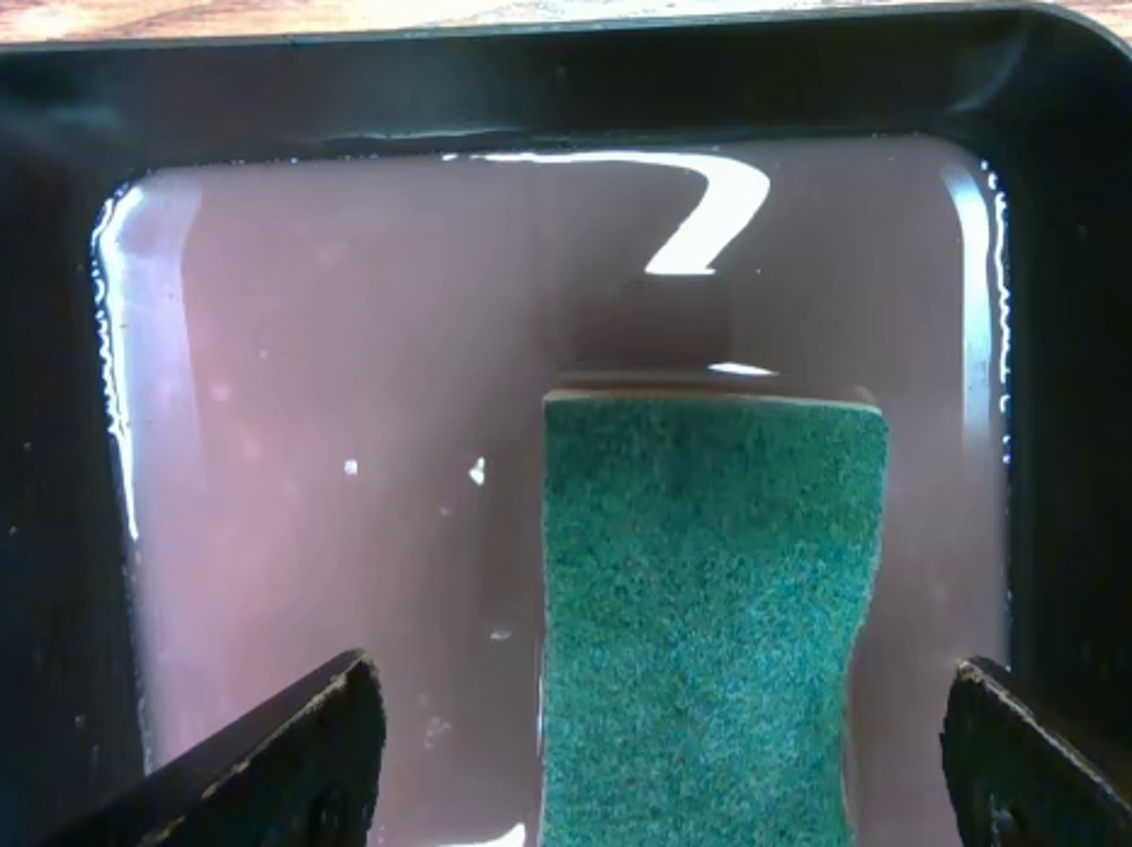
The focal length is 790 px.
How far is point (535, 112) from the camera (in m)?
0.14
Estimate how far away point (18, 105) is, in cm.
11.5
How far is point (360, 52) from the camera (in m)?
0.11
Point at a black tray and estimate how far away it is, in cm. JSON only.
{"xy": [27, 122], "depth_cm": 11.9}
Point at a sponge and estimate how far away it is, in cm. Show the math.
Pixel: (712, 491)
Opposite edges: (548, 619), (861, 622)
Apparent size = sqrt((861 - 548)^2 + (622 - 619)^2) = 313 px
Real size: about 5.0 cm
Depth = focal length * real size / apparent size = 790 * 5.0 / 313 = 12.6 cm
